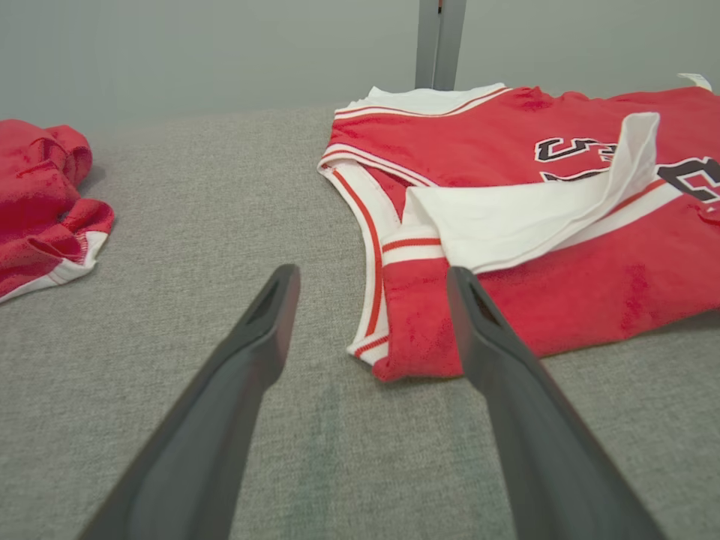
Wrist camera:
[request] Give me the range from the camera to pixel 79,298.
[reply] 17.9 centimeters.
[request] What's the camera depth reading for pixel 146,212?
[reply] 22.5 centimeters.
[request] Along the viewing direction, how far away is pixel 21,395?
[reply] 14.6 centimeters.
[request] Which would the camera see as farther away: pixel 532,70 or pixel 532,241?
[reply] Pixel 532,70.
